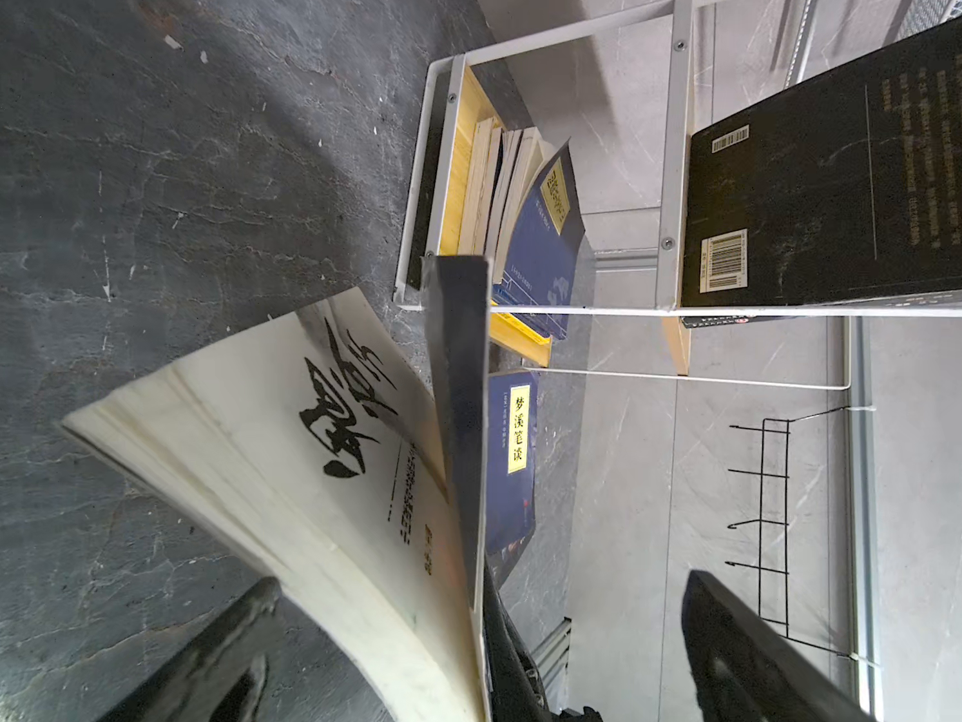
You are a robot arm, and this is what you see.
**Question:** whats the distance gripper tips -> the yellow title label at (519, 394)
Report lengths in cm.
**Answer:** The yellow title label at (519, 394) is 39.5 cm away.

**Question:** What is the projected distance from the fingertips to the barcode at (725, 252) along the approach direction, in cm?
**Answer:** Close to 23.2 cm.

**Question:** Is the barcode at (725, 252) to your left, gripper-wise? Write 1 for yes and 0 for no.
**Answer:** 0

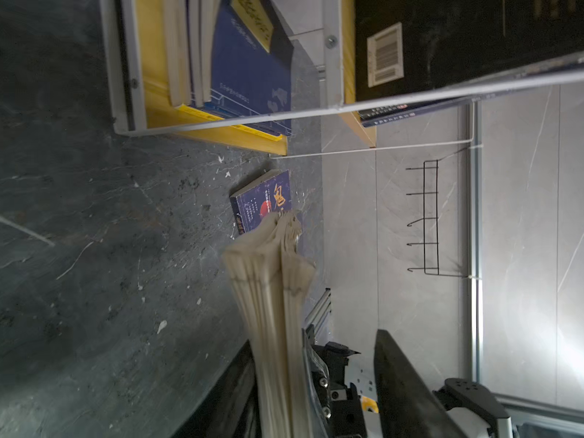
**Question:** whats the distance gripper tips -> the yellow title label at (261, 20)
Report lengths in cm.
**Answer:** The yellow title label at (261, 20) is 32.4 cm away.

**Question:** What is the projected distance from the fingertips to the barcode at (385, 58) along the approach direction, in cm?
**Answer:** Close to 16.6 cm.

**Question:** Is the barcode at (385, 58) to your left, gripper-wise? Write 1 for yes and 0 for no.
**Answer:** 0

